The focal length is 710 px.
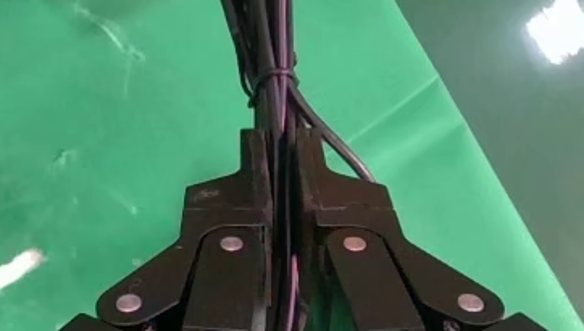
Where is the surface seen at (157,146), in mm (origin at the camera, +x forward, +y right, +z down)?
(357, -69, -10)

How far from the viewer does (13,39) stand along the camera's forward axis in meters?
0.334

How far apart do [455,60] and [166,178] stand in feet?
0.736

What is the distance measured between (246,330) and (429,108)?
362 millimetres

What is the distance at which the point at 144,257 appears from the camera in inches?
13.62

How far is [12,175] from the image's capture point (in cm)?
32.4

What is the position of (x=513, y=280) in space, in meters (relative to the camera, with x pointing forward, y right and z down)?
(0.448, 0.136, 0.071)

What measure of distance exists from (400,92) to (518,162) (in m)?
0.114

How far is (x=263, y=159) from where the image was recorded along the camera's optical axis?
14.6cm

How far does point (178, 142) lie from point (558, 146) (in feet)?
0.960

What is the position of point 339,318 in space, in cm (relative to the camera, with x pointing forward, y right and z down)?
(10.7, 0.7, 2.3)

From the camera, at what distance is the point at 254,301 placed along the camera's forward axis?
101 millimetres

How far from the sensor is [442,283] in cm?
10.8

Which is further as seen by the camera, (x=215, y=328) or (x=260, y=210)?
(x=260, y=210)

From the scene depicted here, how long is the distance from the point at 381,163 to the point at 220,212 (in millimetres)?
293

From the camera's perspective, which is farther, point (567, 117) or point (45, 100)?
point (567, 117)

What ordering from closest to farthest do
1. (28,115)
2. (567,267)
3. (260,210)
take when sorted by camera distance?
1. (260,210)
2. (28,115)
3. (567,267)

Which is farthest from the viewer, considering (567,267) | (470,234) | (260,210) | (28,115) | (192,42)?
(567,267)

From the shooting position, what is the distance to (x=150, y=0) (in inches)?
14.48

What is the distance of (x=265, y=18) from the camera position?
0.152m

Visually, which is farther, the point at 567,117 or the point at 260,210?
the point at 567,117

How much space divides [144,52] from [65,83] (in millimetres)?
45

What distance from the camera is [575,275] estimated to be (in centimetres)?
49.8
